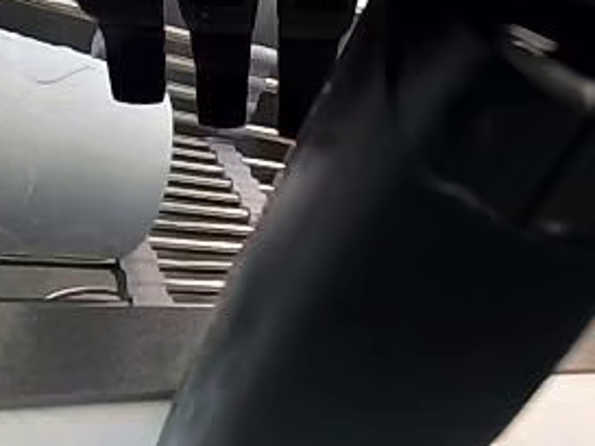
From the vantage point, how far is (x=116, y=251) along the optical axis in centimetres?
26.0

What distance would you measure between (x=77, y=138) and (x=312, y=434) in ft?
0.635

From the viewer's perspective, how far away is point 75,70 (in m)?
0.253

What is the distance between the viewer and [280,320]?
0.067 meters

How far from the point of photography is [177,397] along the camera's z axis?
8.8 cm

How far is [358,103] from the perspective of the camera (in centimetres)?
5.7

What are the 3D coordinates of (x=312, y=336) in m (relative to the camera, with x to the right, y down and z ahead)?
(0.001, 0.011, 0.065)

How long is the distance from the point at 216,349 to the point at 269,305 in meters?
0.013

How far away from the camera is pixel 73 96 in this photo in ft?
0.800

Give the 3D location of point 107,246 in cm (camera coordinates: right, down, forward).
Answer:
(-7.2, 0.9, 25.6)

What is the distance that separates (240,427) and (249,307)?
0.047 ft

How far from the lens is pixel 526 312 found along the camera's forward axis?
0.058 m

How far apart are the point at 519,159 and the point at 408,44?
0.013 meters

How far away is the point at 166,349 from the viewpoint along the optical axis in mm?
162

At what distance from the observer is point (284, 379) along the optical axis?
0.069 m

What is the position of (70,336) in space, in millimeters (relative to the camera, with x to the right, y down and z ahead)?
(-51, 25, 154)

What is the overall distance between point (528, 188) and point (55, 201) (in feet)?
0.703

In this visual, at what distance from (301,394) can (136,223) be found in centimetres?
19.8
